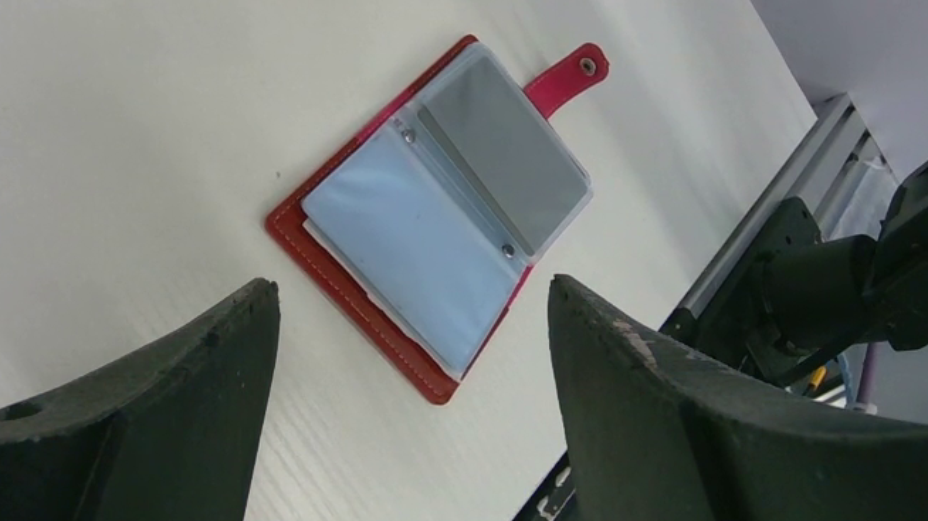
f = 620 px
1. Do we move right or left to line up with the red card holder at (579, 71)?
(A) left
(B) right
B
